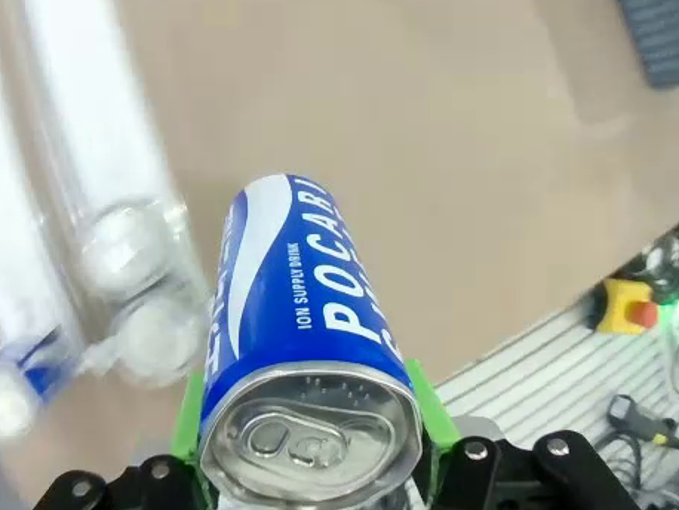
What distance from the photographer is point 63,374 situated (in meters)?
0.408

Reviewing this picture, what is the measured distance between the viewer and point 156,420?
451 mm

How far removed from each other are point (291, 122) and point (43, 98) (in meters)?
0.223

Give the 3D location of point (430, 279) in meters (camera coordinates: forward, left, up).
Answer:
(0.518, -0.089, -0.024)

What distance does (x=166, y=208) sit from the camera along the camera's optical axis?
438mm

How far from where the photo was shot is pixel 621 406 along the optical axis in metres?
0.760

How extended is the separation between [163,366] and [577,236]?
0.467 m

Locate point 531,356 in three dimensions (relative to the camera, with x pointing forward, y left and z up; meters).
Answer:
(0.727, -0.276, -0.145)

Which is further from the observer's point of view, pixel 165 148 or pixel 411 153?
pixel 411 153

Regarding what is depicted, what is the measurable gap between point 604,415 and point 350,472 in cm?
81.8

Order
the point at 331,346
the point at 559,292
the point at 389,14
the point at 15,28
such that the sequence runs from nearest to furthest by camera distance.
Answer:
1. the point at 331,346
2. the point at 15,28
3. the point at 389,14
4. the point at 559,292

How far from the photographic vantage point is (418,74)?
50.1 cm

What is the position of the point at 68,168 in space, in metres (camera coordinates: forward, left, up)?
(0.413, 0.230, 0.074)

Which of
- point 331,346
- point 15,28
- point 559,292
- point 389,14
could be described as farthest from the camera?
point 559,292

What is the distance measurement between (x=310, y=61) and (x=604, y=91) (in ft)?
1.184

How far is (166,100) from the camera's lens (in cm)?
43.5

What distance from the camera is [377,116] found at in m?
0.491

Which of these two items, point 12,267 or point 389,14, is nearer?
point 12,267

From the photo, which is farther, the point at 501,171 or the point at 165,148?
the point at 501,171

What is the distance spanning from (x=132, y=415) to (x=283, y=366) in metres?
0.396

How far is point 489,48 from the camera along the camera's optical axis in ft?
1.714

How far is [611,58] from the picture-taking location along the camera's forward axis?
574 mm

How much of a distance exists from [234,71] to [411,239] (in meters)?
0.226
